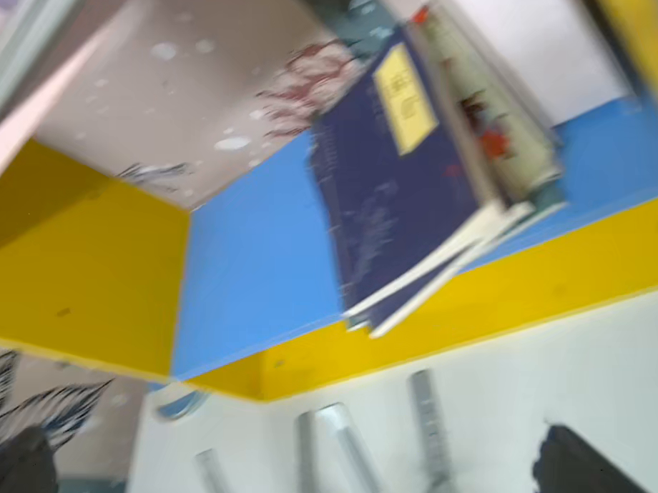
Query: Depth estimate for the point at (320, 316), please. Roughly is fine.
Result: about 41cm
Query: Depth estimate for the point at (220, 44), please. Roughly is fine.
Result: about 66cm
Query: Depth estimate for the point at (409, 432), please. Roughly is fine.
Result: about 48cm
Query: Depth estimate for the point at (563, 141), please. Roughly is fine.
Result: about 30cm
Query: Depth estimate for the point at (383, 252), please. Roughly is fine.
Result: about 34cm
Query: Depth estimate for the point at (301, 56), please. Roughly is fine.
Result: about 68cm
